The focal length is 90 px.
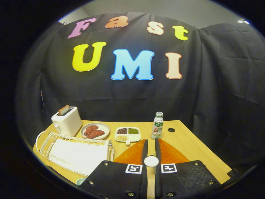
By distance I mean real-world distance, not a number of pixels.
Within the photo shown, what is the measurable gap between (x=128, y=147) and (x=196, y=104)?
0.812 meters

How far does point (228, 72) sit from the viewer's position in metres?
0.437

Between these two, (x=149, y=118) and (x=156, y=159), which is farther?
(x=149, y=118)

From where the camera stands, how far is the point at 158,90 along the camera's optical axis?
813 mm

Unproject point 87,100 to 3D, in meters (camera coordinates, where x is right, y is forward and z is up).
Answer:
(-0.401, 0.764, -0.009)

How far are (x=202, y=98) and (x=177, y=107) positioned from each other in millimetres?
281

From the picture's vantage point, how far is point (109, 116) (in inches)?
32.21

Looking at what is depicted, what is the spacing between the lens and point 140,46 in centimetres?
71.5

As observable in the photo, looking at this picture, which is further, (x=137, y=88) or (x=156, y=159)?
(x=137, y=88)

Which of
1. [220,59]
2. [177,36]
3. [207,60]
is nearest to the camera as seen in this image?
[220,59]

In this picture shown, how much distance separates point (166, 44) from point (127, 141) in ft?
3.202

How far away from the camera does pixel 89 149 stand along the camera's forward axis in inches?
15.29

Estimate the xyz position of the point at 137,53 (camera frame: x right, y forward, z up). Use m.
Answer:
(0.018, 0.728, 0.457)

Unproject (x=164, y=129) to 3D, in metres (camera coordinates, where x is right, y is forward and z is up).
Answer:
(0.219, 0.603, -0.249)

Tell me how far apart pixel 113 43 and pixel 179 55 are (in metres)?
0.641

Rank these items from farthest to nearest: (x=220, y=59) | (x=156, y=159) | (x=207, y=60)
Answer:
(x=207, y=60)
(x=220, y=59)
(x=156, y=159)

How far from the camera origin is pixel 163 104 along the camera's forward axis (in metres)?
0.839

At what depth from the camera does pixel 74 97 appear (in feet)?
2.418

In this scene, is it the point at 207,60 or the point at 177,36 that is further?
the point at 177,36

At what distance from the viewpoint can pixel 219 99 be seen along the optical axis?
545 millimetres

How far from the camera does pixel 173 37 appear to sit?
2.327 feet

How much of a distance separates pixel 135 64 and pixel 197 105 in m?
0.766

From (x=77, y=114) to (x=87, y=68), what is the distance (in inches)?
17.01
